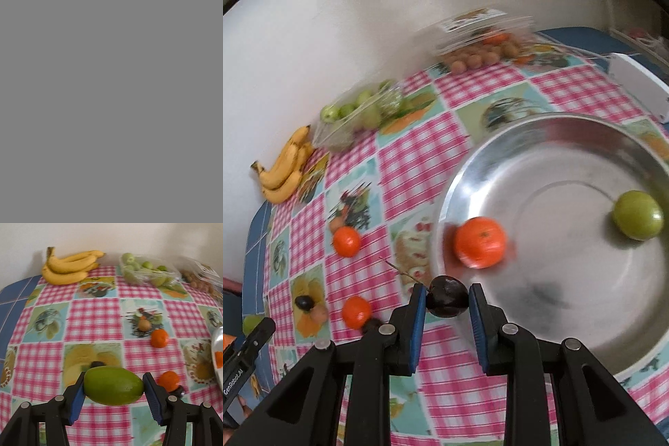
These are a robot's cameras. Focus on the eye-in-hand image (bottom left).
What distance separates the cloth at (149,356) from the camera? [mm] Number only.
227
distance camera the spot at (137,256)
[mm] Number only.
342
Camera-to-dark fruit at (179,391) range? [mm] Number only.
169
